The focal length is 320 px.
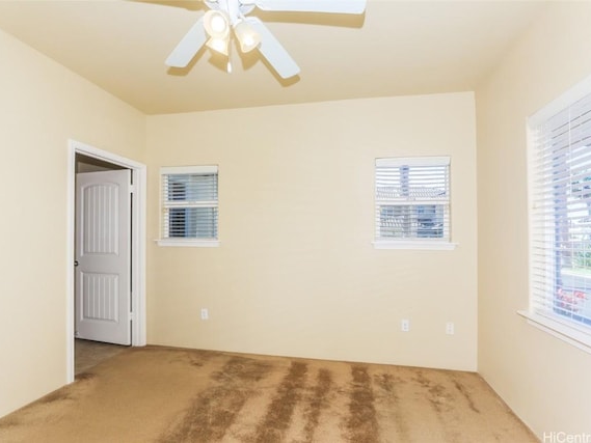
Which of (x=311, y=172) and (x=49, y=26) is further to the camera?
(x=311, y=172)

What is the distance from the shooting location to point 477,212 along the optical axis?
9.63 ft

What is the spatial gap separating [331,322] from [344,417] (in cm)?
106

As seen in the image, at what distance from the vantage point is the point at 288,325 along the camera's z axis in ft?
10.7

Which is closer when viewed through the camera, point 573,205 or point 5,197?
point 573,205

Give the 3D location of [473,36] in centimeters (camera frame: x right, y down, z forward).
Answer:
(121, -126, 215)

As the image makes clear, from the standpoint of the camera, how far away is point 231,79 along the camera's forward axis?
2.76 metres

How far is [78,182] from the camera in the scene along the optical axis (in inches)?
150

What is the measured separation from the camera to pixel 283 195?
3.31m

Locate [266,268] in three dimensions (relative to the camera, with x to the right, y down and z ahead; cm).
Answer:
(-31, 49, 333)

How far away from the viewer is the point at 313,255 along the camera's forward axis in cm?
323

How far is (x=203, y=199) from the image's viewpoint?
3.59 metres

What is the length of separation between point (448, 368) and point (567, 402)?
1.34 meters

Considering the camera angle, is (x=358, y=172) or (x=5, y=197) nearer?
(x=5, y=197)

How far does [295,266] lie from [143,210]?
1.85 meters

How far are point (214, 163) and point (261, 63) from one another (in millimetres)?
1315

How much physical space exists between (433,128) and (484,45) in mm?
862

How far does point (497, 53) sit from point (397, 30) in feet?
2.86

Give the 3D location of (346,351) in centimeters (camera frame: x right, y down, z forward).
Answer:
(51, 130, 315)

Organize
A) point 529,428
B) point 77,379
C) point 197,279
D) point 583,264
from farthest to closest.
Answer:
point 197,279 > point 77,379 > point 529,428 > point 583,264

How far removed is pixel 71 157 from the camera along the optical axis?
2.66 metres

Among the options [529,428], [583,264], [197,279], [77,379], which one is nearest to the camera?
[583,264]

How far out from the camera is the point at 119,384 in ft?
8.74
